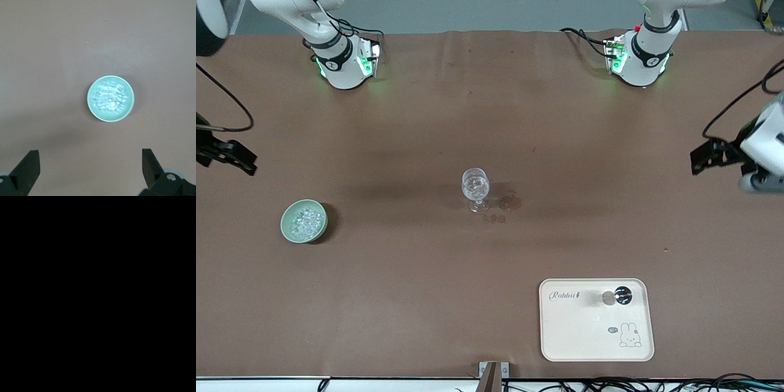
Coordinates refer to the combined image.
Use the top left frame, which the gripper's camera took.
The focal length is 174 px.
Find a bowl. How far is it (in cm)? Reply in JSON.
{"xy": [93, 108], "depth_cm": 52.0}
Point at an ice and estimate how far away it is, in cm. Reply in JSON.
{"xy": [111, 96], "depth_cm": 53.1}
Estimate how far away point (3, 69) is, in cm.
53.0
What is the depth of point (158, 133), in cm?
57.1
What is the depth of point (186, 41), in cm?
55.8
